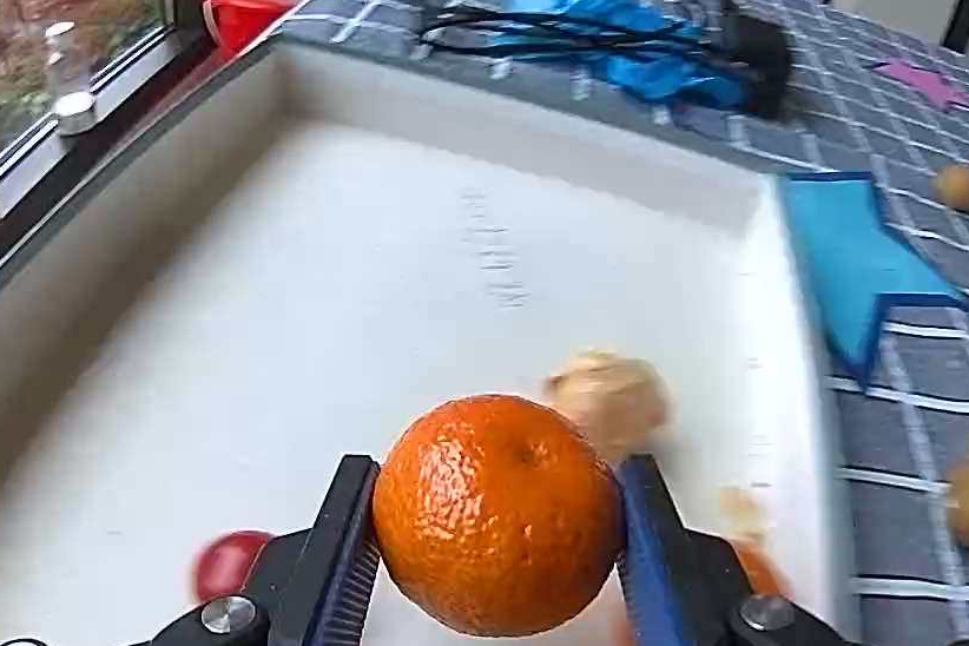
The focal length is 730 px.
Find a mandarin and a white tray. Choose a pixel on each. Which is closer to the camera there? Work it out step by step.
Mandarin: pixel (496, 508), depth ≈ 9.4 cm
White tray: pixel (333, 248), depth ≈ 22.9 cm
Comparison: 9.4 < 22.9
Closer to the camera: mandarin
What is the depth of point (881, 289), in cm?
26.8
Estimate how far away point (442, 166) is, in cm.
27.5
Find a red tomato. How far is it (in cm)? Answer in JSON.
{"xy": [221, 567], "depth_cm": 12.1}
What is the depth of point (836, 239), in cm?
29.2
